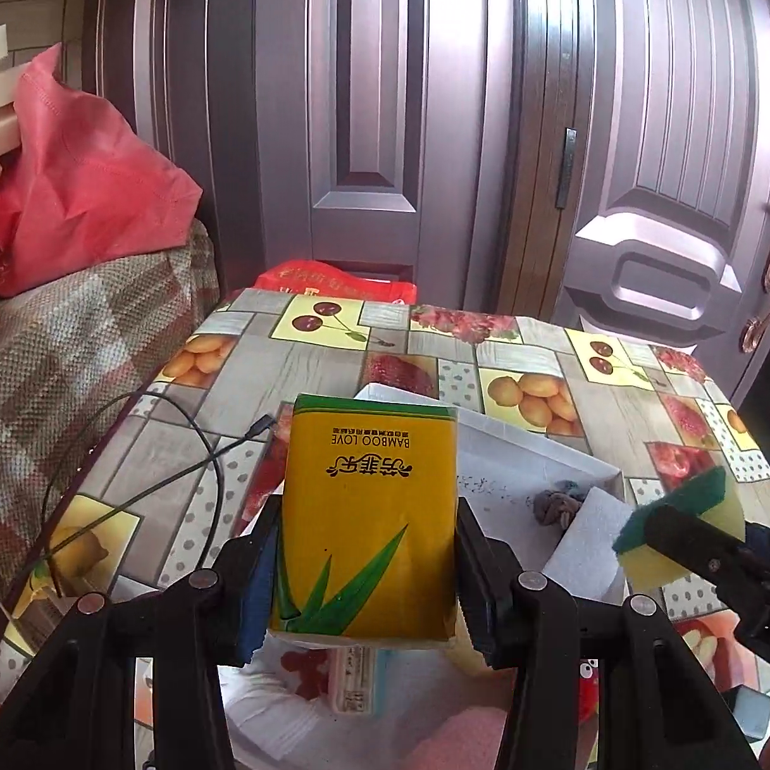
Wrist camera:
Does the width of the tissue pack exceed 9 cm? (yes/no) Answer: No
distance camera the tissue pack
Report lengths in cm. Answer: I'd say 9.8 cm.
